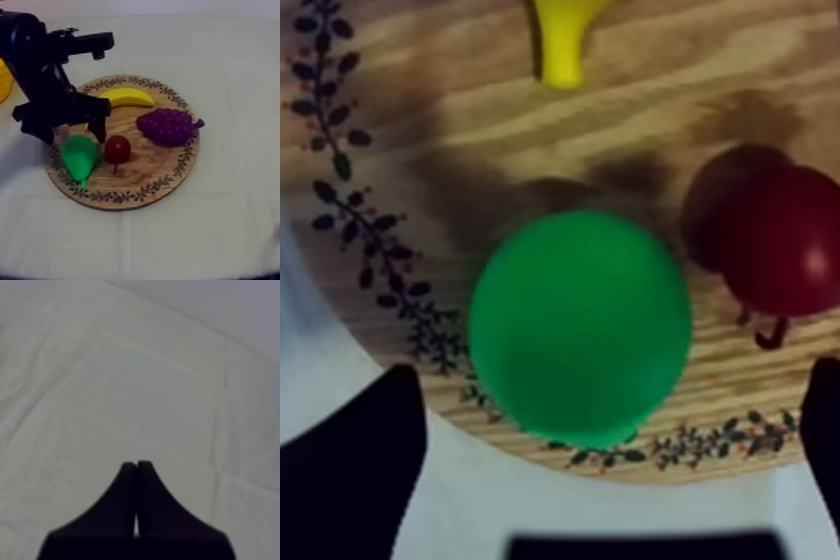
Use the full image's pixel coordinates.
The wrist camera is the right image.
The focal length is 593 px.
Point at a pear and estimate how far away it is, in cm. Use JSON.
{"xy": [578, 325], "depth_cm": 15.7}
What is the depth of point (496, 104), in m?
0.183
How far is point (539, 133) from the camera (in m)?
0.189
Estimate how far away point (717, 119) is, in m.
0.197
